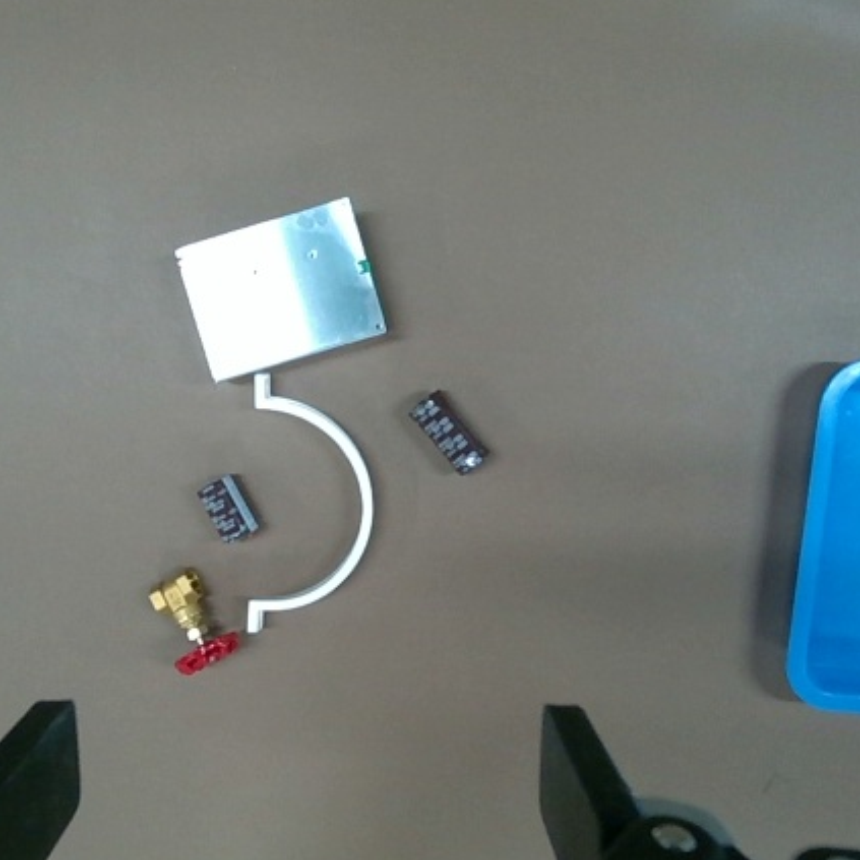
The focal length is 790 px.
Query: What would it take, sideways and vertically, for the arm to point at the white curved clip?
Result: Jog 6.0 cm left and 6.2 cm up.
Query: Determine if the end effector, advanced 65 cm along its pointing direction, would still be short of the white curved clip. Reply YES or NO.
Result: NO
